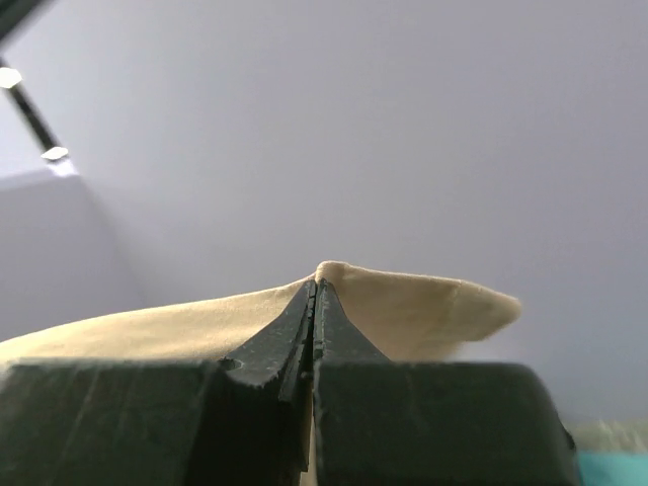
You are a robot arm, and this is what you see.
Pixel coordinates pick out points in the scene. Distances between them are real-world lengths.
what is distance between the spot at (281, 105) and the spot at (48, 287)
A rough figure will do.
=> 70cm.
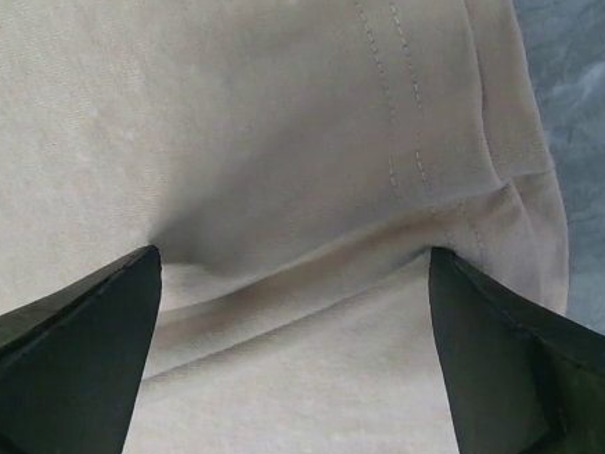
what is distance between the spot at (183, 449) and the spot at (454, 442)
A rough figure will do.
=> 10cm.
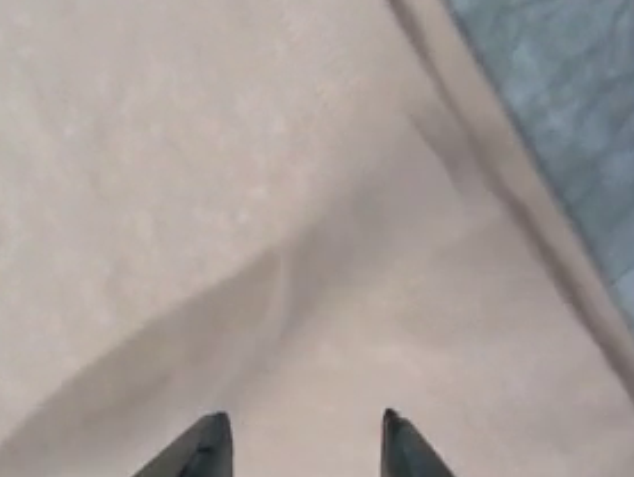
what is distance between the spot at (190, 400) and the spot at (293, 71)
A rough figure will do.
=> 9cm.
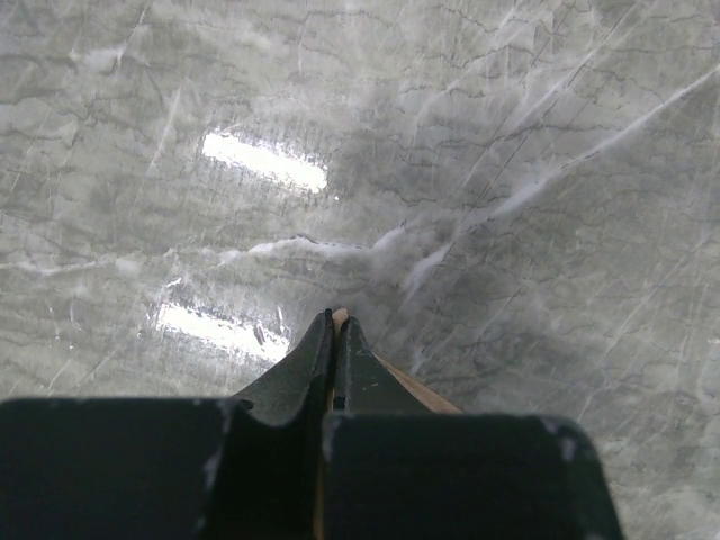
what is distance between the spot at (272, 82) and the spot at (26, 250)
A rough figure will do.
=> 10cm.
